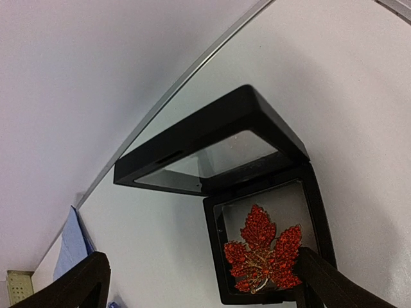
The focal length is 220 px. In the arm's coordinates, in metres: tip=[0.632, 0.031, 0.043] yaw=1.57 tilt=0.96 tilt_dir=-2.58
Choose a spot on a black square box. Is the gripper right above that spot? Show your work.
Black square box: pixel (193, 149)
Where the gripper would land: (230, 257)
Error right in the image ≈ 0.022 m (measured in the arm's xy plane; from this camera angle, the point appears left of the landing spot)
Error up in the image ≈ 0.044 m
Image right, in the arm's axes = (cos(yaw), sin(yaw)) = (cos(1.57), sin(1.57)) = (0.001, 1.000)
Image up, in the arm's axes = (-sin(yaw), cos(yaw)) = (-1.000, 0.001)
Move = error right * image right + error up * image up = 0.022 * (0.001, 1.000) + 0.044 * (-1.000, 0.001) = (-0.044, 0.022) m
Target = tip + move = (0.632, 0.031) + (-0.044, 0.022) = (0.588, 0.053) m
Length of the move = sqrt((-0.044)^2 + 0.022^2) = 0.049 m
Lined up (within 0.02 m)? 0.049 >= 0.02, so no
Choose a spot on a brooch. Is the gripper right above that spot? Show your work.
Brooch: pixel (263, 253)
Where the gripper would land: (230, 257)
Error right in the image ≈ 0.020 m
Error up in the image ≈ 0.003 m
Image right, in the arm's axes = (cos(yaw), sin(yaw)) = (cos(1.57), sin(1.57)) = (0.001, 1.000)
Image up, in the arm's axes = (-sin(yaw), cos(yaw)) = (-1.000, 0.001)
Move = error right * image right + error up * image up = 0.020 * (0.001, 1.000) + 0.003 * (-1.000, 0.001) = (-0.003, 0.020) m
Target = tip + move = (0.632, 0.031) + (-0.003, 0.020) = (0.629, 0.051) m
Length of the move = sqrt((-0.003)^2 + 0.020^2) = 0.02022 m
Lined up (within 0.02 m)? 0.02022 >= 0.02, so no
